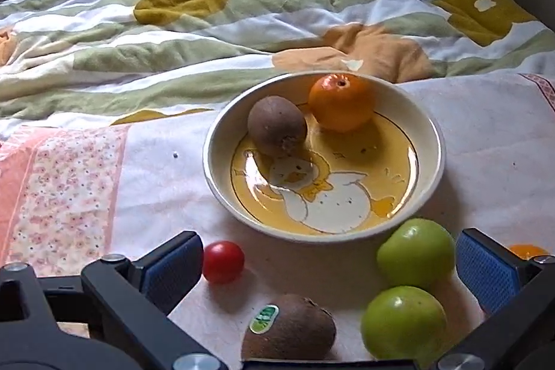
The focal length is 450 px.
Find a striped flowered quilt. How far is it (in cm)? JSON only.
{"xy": [156, 30], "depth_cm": 91.8}
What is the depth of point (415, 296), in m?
0.255
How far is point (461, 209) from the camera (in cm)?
36.0
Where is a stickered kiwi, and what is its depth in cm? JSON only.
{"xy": [290, 328], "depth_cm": 24.6}
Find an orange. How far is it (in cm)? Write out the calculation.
Location: (343, 103)
Opposite edges: (307, 99), (374, 107)
Size in pixels = √((374 - 307)² + (107 - 99)²) = 67 px
Actual size ≈ 6.2 cm
Depth = focal length × actual size / size in pixels = 450 × 6.2 / 67 = 41.6 cm
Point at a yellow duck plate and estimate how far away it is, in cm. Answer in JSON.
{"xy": [415, 199], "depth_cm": 33.5}
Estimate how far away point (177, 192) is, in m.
0.378
